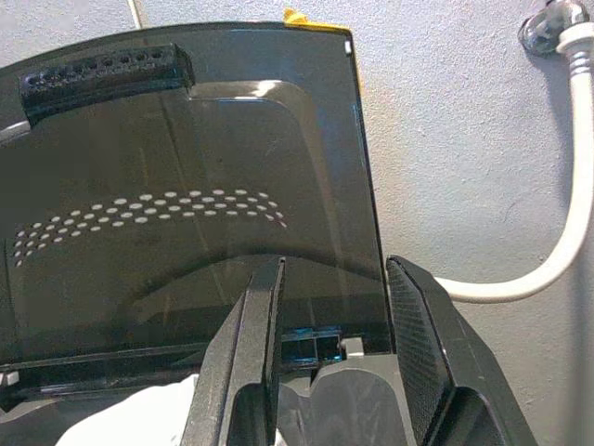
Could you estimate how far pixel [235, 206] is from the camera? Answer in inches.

14.0 in.

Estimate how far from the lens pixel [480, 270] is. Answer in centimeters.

55.1 cm.

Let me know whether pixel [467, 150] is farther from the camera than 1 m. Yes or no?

No.

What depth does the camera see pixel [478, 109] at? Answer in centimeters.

50.6 cm.

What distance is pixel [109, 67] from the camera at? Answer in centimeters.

33.3 cm.

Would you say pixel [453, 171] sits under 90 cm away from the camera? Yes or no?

Yes.

